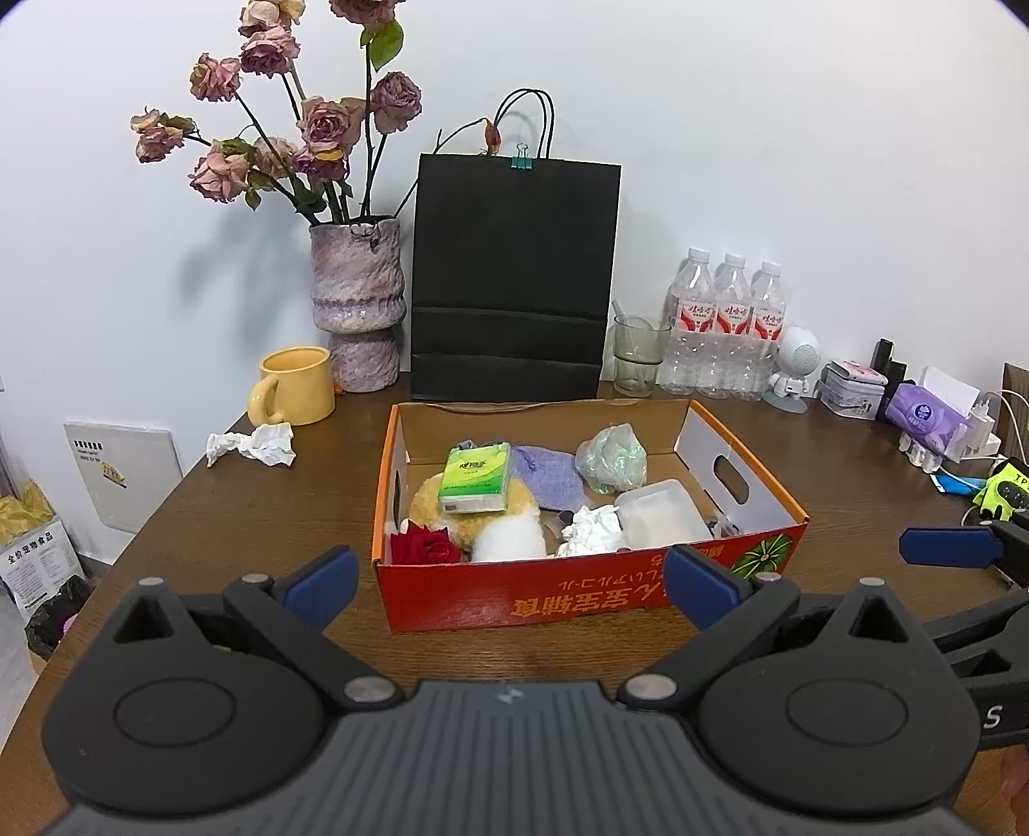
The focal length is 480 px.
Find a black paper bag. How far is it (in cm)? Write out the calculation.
Position in the image: (512, 247)
Opposite edges: (412, 275), (609, 286)
Span in pixels = √((609 - 412)² + (286 - 275)²) = 197 px
Real span ≈ 25.2 cm
Depth = focal length · real span / span in pixels = 480 · 25.2 / 197 = 61.4 cm
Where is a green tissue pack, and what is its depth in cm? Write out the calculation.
Position in the image: (473, 486)
Opposite edges: (441, 480), (508, 476)
Span in pixels = √((508 - 441)² + (480 - 476)²) = 67 px
Real span ≈ 5.1 cm
Depth = focal length · real span / span in pixels = 480 · 5.1 / 67 = 36.5 cm
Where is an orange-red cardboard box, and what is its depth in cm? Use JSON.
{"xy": [683, 439], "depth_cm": 53.7}
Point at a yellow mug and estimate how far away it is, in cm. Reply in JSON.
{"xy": [294, 390], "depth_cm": 55.0}
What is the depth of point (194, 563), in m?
0.35
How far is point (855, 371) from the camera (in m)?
0.69
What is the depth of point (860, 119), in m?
0.52
